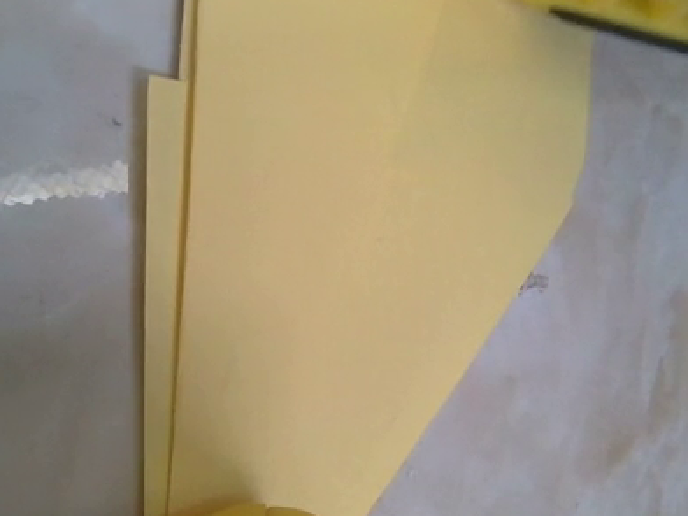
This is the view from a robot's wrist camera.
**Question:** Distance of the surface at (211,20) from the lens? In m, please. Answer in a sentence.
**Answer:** The surface at (211,20) has a depth from the camera of 0.083 m.

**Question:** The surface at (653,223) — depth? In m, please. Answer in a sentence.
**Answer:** The surface at (653,223) sits 0.178 m from the camera.

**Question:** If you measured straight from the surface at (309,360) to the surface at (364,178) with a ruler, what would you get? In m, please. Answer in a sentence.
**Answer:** The segment joining the surface at (309,360) and the surface at (364,178) has a length of 0.028 m.

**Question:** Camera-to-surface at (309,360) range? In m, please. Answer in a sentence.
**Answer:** The surface at (309,360) has a depth from the camera of 0.099 m.

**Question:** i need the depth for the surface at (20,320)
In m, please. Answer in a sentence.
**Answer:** The z-distance from the camera to the surface at (20,320) is 0.069 m.

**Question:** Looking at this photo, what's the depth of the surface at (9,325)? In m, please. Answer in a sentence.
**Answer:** In camera coordinates, the surface at (9,325) has a depth of 0.068 m.

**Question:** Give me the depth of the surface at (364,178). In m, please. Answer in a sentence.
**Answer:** The distance between the lens and the surface at (364,178) is 0.104 m.

